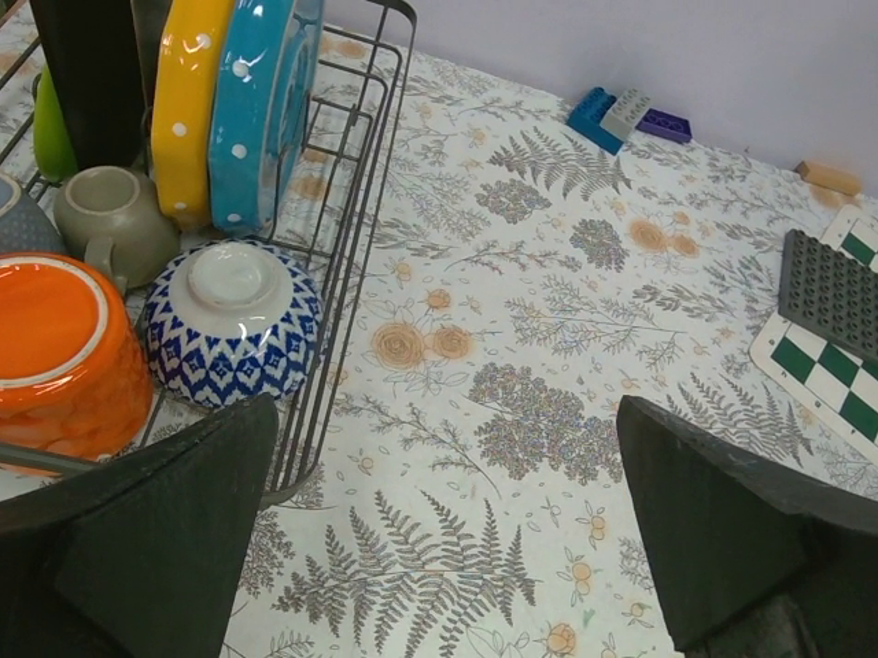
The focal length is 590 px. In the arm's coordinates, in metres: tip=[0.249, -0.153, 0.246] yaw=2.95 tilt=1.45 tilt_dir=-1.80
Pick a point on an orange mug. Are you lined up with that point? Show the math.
Orange mug: at (21, 348)
Going straight down, the gripper lands at: (330, 580)
Offset right in the picture ≈ -0.157 m
Offset up in the picture ≈ 0.069 m
Picture right, in the arm's axes = (cos(yaw), sin(yaw)) = (cos(2.95), sin(2.95)) = (-0.982, 0.190)
Picture up, in the arm's axes = (-sin(yaw), cos(yaw)) = (-0.190, -0.982)
Move = offset right × picture right + offset up × picture up = -0.157 × (-0.982, 0.190) + 0.069 × (-0.190, -0.982) = (0.141, -0.098) m
New position = tip + move = (0.249, -0.153) + (0.141, -0.098) = (0.390, -0.251) m
Distance to move = √(0.141² + (-0.098)²) = 0.172 m
Lined up (within 0.02 m)? 0.172 ≥ 0.02, so no
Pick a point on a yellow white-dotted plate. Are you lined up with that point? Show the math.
Yellow white-dotted plate: at (174, 96)
Going straight down, the gripper lands at: (330, 580)
Offset right in the picture ≈ -0.120 m
Offset up in the picture ≈ 0.201 m
Picture right, in the arm's axes = (cos(yaw), sin(yaw)) = (cos(2.95), sin(2.95)) = (-0.982, 0.190)
Picture up, in the arm's axes = (-sin(yaw), cos(yaw)) = (-0.190, -0.982)
Move = offset right × picture right + offset up × picture up = -0.120 × (-0.982, 0.190) + 0.201 × (-0.190, -0.982) = (0.080, -0.220) m
New position = tip + move = (0.249, -0.153) + (0.080, -0.220) = (0.329, -0.373) m
Distance to move = √(0.080² + (-0.220)²) = 0.234 m
Lined up (within 0.02 m)? 0.234 ≥ 0.02, so no
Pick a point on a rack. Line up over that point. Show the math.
Rack: at (324, 229)
Going straight down, the gripper lands at: (330, 580)
Offset right in the picture ≈ -0.035 m
Offset up in the picture ≈ 0.262 m
Picture right, in the arm's axes = (cos(yaw), sin(yaw)) = (cos(2.95), sin(2.95)) = (-0.982, 0.190)
Picture up, in the arm's axes = (-sin(yaw), cos(yaw)) = (-0.190, -0.982)
Move = offset right × picture right + offset up × picture up = -0.035 × (-0.982, 0.190) + 0.262 × (-0.190, -0.982) = (-0.015, -0.264) m
New position = tip + move = (0.249, -0.153) + (-0.015, -0.264) = (0.234, -0.417) m
Distance to move = √((-0.015)² + (-0.264)²) = 0.264 m
Lined up to begin with (within 0.02 m)? 0.264 ≥ 0.02, so no
